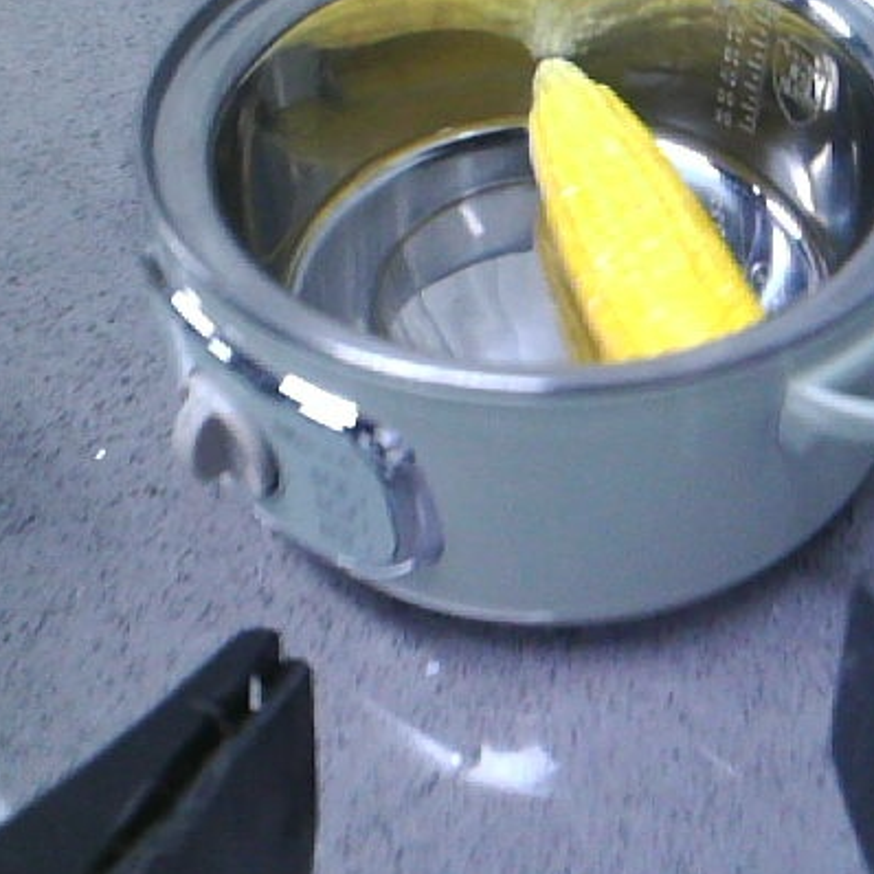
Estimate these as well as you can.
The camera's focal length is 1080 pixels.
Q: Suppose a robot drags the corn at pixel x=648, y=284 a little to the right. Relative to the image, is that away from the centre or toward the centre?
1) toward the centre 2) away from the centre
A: 2)
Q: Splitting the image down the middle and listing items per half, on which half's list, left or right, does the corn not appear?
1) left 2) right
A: 1)
